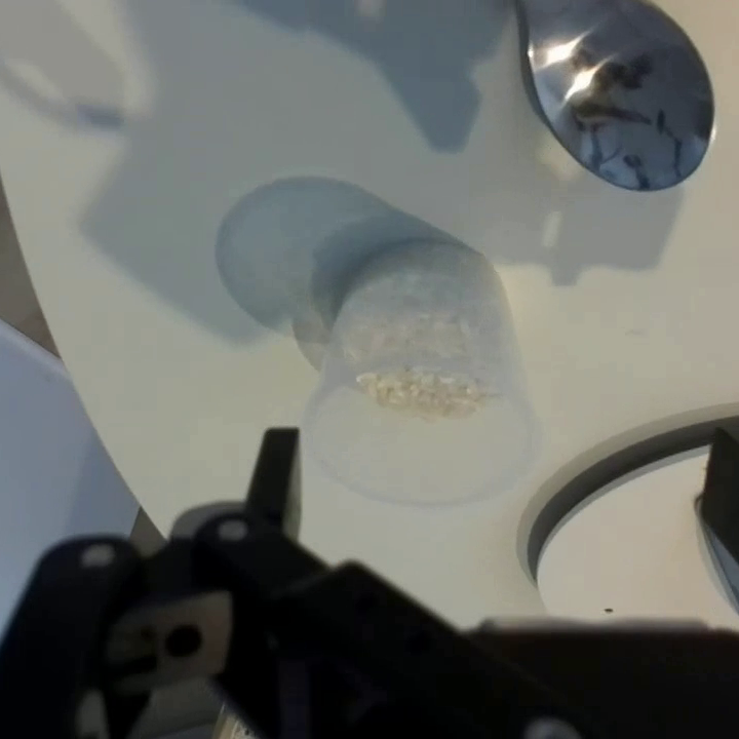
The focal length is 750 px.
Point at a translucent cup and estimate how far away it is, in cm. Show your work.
Pixel: (388, 448)
Edges: (380, 252), (435, 504)
Span in pixels = √((435 - 380)² + (504 - 252)²) = 258 px
Real span ≈ 8.5 cm
Depth = focal length × real span / span in pixels = 750 × 8.5 / 258 = 24.7 cm
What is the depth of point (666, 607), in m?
0.372
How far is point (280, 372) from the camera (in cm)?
30.5
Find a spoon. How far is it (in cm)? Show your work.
Pixel: (616, 75)
Edges: (532, 95), (712, 95)
Span in pixels = 712 - 532 = 180 px
Real span ≈ 4.5 cm
Depth = focal length × real span / span in pixels = 750 × 4.5 / 180 = 18.8 cm
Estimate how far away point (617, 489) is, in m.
0.308
